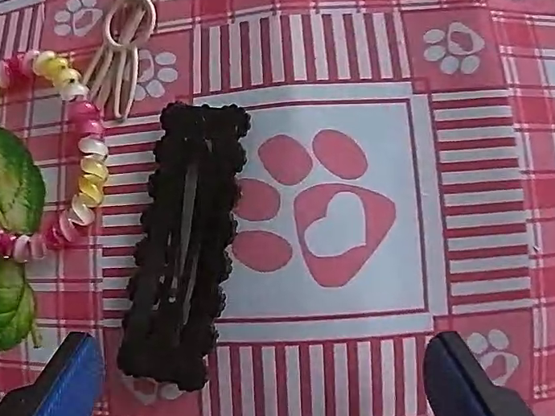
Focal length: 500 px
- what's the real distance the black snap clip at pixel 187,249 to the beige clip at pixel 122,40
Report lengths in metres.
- Roughly 0.074 m.
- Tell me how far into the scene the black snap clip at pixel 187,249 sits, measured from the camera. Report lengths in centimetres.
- The depth is 13.7 cm.
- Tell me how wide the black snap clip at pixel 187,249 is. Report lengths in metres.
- Roughly 0.027 m.
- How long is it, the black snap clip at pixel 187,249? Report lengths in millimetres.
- 80 mm, roughly.
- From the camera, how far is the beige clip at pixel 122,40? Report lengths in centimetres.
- Estimated at 15.3 cm.
